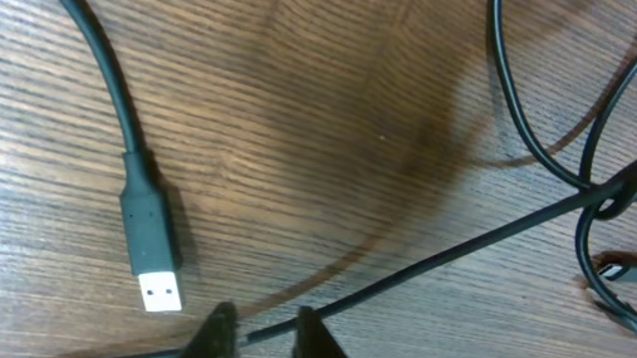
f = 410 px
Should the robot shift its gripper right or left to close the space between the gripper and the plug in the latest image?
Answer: Left.
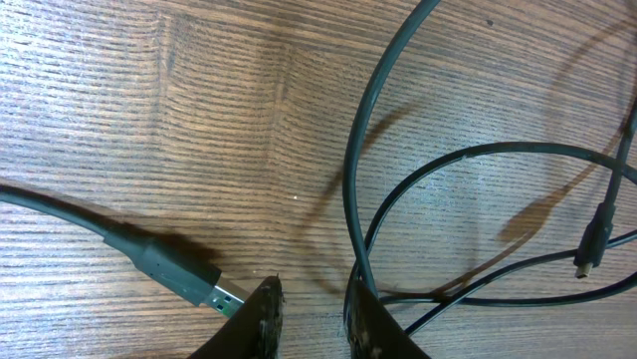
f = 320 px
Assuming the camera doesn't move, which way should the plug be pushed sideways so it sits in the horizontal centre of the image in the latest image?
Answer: Left.
